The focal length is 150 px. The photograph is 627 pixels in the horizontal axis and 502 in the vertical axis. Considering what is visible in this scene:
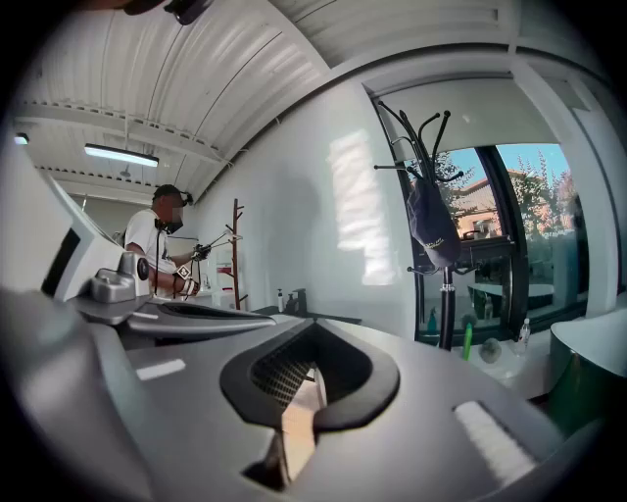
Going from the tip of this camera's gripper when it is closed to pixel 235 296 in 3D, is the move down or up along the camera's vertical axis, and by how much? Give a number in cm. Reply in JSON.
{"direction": "down", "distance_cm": 34.8}

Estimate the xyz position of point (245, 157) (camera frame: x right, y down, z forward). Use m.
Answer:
(-0.942, -1.219, 1.701)

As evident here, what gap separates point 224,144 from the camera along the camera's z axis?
65.76 inches

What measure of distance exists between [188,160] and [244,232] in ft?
6.065

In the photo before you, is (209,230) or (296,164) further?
(209,230)

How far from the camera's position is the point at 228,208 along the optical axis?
5.908 feet

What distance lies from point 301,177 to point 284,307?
0.982 m

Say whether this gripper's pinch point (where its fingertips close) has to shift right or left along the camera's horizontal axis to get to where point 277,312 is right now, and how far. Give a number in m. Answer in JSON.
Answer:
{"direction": "left", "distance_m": 0.268}

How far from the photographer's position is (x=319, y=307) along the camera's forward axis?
92.5 cm

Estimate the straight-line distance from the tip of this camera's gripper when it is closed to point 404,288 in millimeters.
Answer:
733

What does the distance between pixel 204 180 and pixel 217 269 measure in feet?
6.675

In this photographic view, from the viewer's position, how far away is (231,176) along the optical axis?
6.146ft

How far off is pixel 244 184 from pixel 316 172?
1.076 meters

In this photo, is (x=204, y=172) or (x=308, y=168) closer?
(x=308, y=168)

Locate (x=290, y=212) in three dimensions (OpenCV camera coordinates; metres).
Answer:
(-0.195, -0.279, 1.128)

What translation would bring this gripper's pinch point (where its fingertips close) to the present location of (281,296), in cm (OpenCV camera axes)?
(-23.9, 30.1, 92.8)

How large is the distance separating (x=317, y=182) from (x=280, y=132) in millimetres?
903

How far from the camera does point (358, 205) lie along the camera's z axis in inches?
32.77

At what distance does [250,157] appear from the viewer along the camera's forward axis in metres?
1.612

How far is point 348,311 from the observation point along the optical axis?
2.684 feet

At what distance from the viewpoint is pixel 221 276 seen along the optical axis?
136.3 centimetres

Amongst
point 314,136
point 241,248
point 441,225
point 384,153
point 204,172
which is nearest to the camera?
point 441,225

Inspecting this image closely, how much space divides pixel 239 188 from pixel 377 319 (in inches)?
77.45

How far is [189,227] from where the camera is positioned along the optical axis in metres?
2.727

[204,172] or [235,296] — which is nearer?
[235,296]

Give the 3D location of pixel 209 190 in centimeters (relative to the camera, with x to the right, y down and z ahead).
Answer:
(-212.9, -114.8, 248.5)

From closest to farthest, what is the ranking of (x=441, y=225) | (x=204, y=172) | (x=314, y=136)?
(x=441, y=225), (x=314, y=136), (x=204, y=172)
